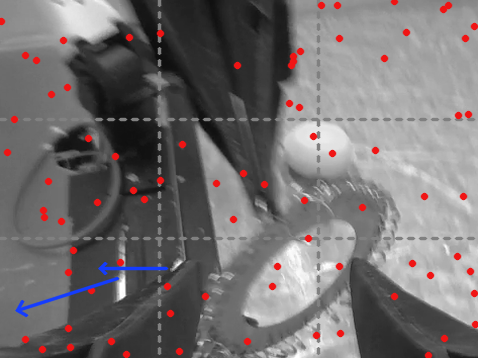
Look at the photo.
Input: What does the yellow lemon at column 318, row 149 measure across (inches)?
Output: 3.3 in
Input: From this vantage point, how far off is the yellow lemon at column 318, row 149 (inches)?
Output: 18.3 in
